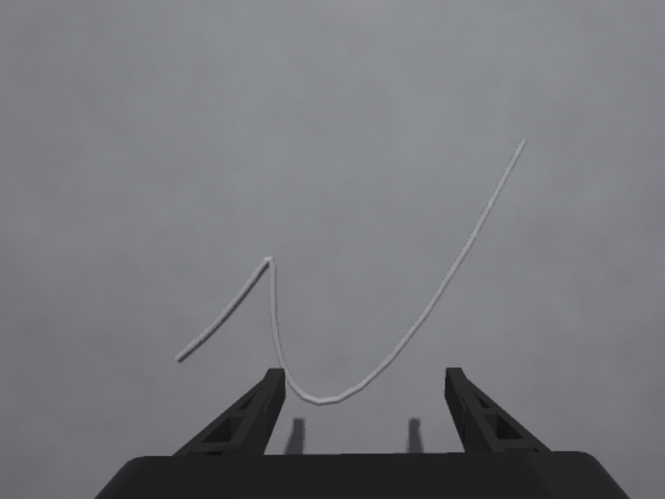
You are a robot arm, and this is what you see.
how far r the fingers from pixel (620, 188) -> around 19.5 centimeters
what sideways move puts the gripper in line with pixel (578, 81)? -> right by 12.3 centimeters
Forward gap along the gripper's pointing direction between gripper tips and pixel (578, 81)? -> around 7.6 centimeters
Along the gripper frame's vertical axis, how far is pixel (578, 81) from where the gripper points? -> up by 14.1 centimeters
